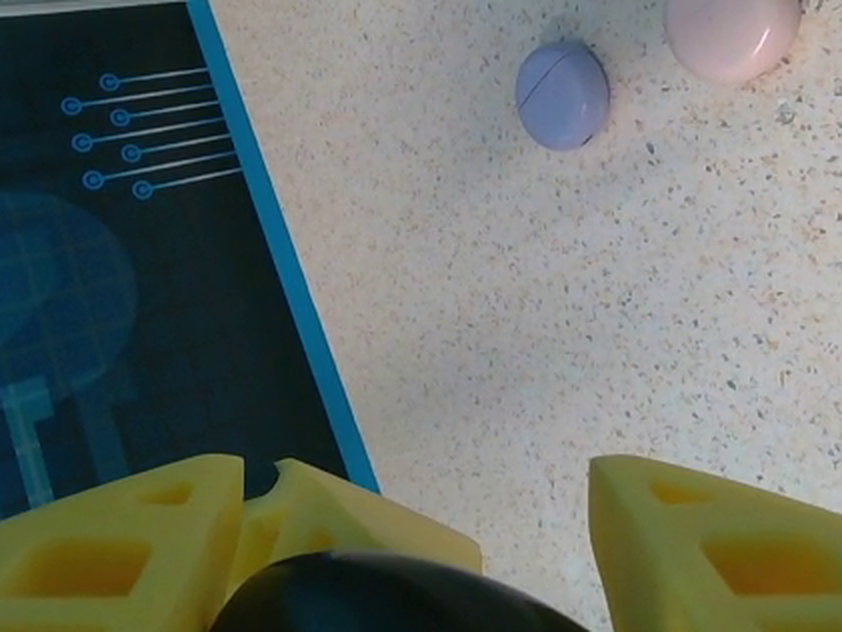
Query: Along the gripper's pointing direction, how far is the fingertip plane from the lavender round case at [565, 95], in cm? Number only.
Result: 26.3
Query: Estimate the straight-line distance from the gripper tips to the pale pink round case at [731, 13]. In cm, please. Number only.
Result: 23.3
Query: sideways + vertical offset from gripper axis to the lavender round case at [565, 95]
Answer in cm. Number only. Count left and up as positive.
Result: -6.4, -3.9
